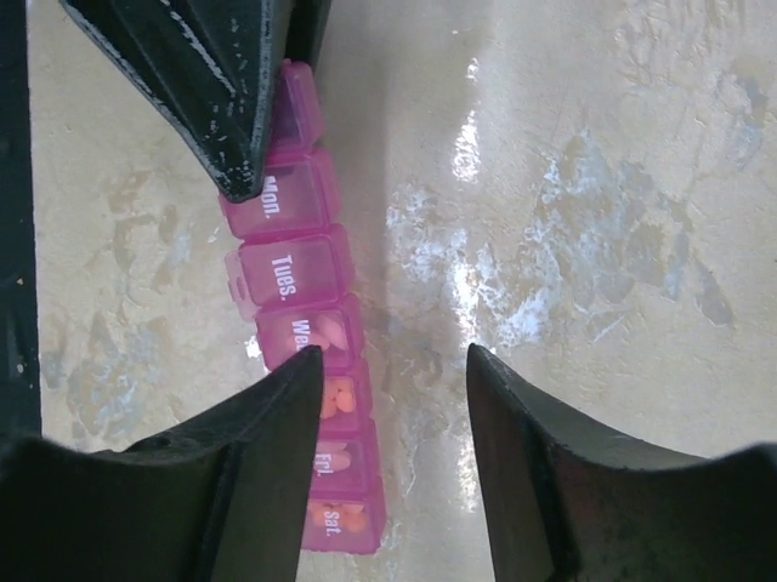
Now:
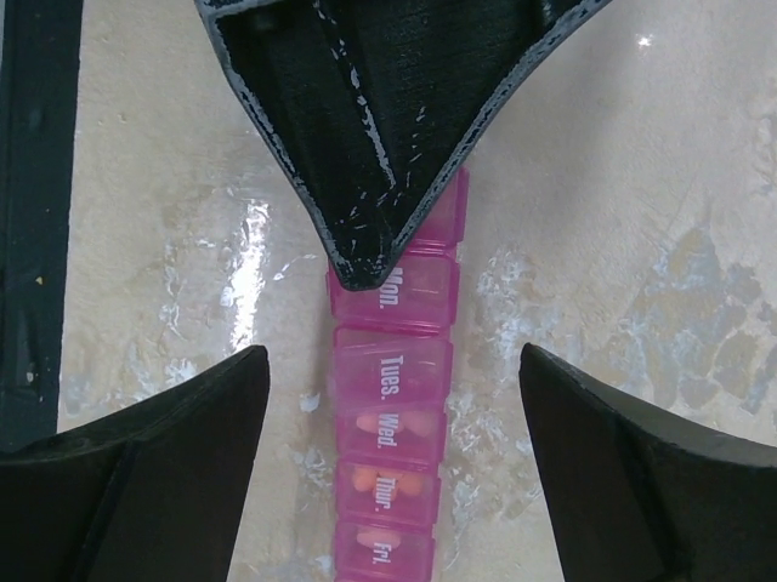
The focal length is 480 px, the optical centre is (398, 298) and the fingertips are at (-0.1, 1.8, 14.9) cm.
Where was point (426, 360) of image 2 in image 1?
[314, 258]
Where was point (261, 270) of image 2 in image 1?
[197, 236]
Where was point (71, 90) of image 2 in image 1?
[25, 114]
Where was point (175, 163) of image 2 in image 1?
[114, 157]
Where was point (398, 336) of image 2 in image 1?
[289, 242]
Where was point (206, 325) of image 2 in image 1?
[156, 291]
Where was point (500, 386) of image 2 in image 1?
[424, 308]
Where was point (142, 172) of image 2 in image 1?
[89, 170]
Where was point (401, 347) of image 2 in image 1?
[288, 248]
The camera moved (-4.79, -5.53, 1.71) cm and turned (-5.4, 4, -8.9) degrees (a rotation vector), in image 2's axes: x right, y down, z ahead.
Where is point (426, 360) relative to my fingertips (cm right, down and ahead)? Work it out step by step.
Same point in image 1: (314, 258)
Lens distortion: small
With the camera's turn undone = (314, 258) rotated by (5.4, -4, 8.9) degrees = (289, 196)
Parallax in y = 196 - 360 = -164 px
Pixels from centre = 196 - 298 = -102 px
Depth = (focal length * move down - pixels from centre * move ahead) / parallax = (480 * (-5.53) - (-102) * 1.71) / (-164) = (-2654.4 - (-174.42)) / (-164) = -2479.98 / (-164) = 15.1 cm
Right of the camera = (x - centre x) * depth / focal length = (426 - 398) * 15.1 / 480 = 0.9 cm
Down from the camera = (y - centre y) * depth / focal length = (360 - 298) * 15.1 / 480 = 2.0 cm
From the fingertips = (right, down, depth) - fingertips = (0.9, 2.0, 15.1) - (-0.1, 1.8, 14.9) = (1.0, 0.2, 0.2) cm
Is that point where the fingertips would close? yes
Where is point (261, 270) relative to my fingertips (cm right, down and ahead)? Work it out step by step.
Same point in image 1: (197, 236)
Lens distortion: small
With the camera's turn undone = (197, 236) rotated by (5.4, -4, 8.9) degrees = (168, 152)
Parallax in y = 152 - 270 = -118 px
Pixels from centre = 152 - 298 = -146 px
Depth = (focal length * move down - pixels from centre * move ahead) / parallax = (480 * (-5.53) - (-146) * 1.71) / (-118) = (-2654.4 - (-249.66)) / (-118) = -2404.74 / (-118) = 20.4 cm
Right of the camera = (x - centre x) * depth / focal length = (261 - 398) * 20.4 / 480 = -5.8 cm
Down from the camera = (y - centre y) * depth / focal length = (270 - 298) * 20.4 / 480 = -1.2 cm
From the fingertips = (right, down, depth) - fingertips = (-5.8, -1.2, 20.4) - (-0.1, 1.8, 14.9) = (-5.7, -3.0, 5.5) cm
Is that point where the fingertips would close? no
